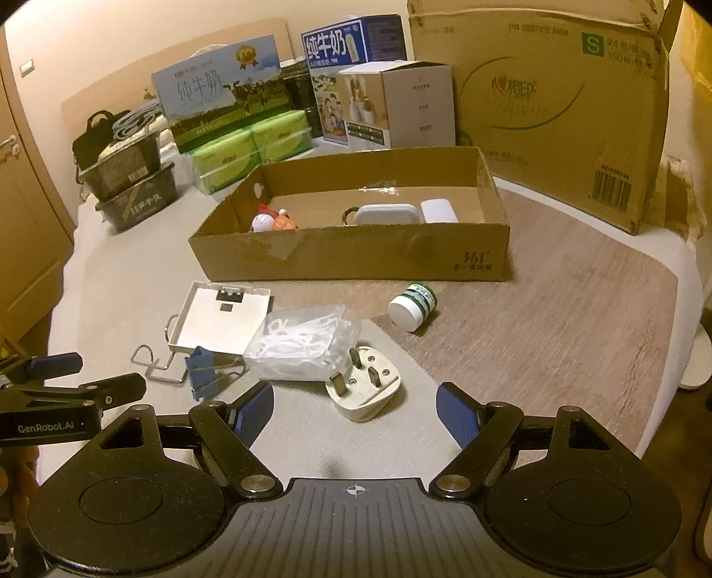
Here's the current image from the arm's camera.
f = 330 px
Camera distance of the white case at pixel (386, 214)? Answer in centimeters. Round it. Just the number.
30
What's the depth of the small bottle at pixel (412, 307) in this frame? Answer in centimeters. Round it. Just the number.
26
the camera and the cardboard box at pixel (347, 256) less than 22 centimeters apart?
no
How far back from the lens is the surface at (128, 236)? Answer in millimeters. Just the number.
550
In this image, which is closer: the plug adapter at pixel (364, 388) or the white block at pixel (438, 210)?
plug adapter
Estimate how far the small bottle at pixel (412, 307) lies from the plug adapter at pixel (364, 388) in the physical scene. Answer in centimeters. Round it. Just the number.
8
